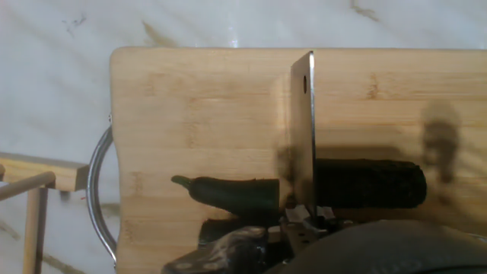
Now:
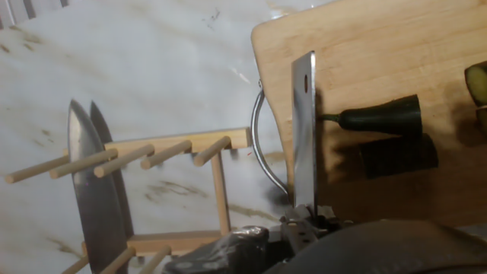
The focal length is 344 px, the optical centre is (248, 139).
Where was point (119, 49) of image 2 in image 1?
out of view
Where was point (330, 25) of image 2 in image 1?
[205, 74]
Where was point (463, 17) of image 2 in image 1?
[349, 106]
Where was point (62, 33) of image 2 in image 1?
out of view
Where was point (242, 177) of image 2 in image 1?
[67, 224]
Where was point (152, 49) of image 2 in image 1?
out of view
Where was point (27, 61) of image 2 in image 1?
out of view
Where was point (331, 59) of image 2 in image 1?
[198, 113]
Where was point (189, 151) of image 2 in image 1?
[1, 178]
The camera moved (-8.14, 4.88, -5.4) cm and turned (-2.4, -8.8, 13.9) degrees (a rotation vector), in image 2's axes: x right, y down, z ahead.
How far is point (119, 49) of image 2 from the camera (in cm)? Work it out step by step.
Same point in image 1: out of view, so can't triangulate
Depth: about 37.8 cm
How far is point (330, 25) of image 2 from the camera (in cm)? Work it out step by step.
Same point in image 1: (205, 74)
Lens distortion: small
With the camera's turn undone = (205, 74) rotated by (2.4, 8.8, -13.9) degrees = (241, 66)
Parallax in x = 241 - 330 = -89 px
Pixels from centre = 241 - 248 = -7 px
Depth = (focal length * move right - pixels from centre * move ahead) / parallax = (344 * (-8.14) - (-7) * (-5.4)) / (-89) = (-2800.16 - 37.8) / (-89) = -2837.96 / (-89) = 31.9 cm
